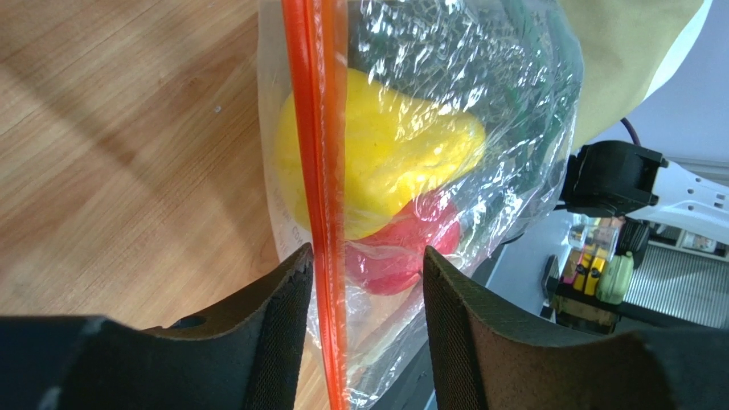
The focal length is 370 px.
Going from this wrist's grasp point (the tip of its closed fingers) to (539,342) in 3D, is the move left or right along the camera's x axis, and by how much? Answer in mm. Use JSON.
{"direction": "right", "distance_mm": 29}

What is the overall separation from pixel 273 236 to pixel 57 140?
109mm

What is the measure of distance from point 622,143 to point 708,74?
0.30 metres

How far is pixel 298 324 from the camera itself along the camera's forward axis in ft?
0.39

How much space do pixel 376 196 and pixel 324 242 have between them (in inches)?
1.08

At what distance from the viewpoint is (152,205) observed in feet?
0.53

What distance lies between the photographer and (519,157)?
0.20 metres

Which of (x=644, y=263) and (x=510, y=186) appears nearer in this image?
(x=510, y=186)

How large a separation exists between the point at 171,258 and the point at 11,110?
8.0cm

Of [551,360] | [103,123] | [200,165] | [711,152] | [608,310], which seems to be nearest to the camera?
[551,360]

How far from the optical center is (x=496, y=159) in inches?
7.23

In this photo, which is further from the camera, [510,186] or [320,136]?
[510,186]

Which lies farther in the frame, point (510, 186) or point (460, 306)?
point (510, 186)

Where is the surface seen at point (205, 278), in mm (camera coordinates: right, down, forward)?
(-84, 36, 189)

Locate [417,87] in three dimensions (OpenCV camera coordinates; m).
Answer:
(0.019, -0.048, 0.146)

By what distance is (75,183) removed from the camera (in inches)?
5.46

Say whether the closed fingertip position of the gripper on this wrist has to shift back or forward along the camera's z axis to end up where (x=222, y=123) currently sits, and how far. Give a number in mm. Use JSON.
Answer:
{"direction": "forward", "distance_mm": 30}

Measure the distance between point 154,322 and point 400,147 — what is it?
0.462 feet

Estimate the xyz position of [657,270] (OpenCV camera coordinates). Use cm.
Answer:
(331.2, 70.8, 420.5)

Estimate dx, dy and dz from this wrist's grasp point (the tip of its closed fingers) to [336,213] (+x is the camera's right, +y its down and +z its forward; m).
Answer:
(-0.011, -0.017, -0.016)

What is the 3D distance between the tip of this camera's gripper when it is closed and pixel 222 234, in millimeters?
87

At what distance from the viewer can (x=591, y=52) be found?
0.28 m

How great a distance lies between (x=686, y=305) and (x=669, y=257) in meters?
0.54

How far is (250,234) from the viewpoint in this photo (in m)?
0.20

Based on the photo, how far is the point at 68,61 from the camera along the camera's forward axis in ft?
0.43

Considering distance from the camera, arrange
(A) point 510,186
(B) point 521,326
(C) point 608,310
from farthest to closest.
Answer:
(C) point 608,310 → (A) point 510,186 → (B) point 521,326

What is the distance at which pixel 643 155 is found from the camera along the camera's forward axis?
405 millimetres
